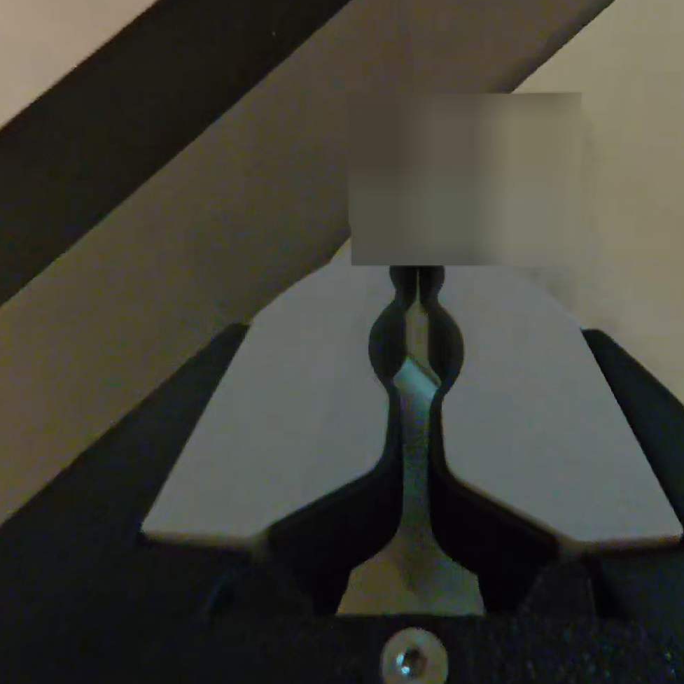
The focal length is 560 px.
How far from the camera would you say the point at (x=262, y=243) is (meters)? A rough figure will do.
0.16
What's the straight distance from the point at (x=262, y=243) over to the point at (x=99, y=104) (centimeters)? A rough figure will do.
7
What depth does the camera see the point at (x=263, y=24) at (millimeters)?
166
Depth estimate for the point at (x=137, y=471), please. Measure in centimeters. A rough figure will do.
8
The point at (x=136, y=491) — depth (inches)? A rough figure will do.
3
